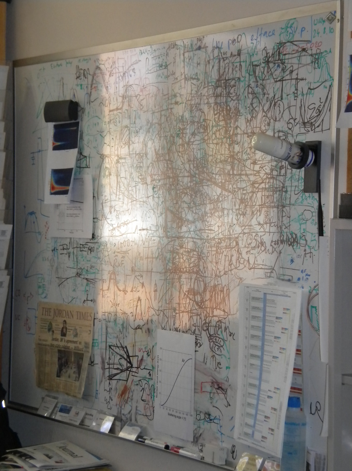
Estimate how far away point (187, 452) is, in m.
3.72
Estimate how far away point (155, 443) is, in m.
3.86
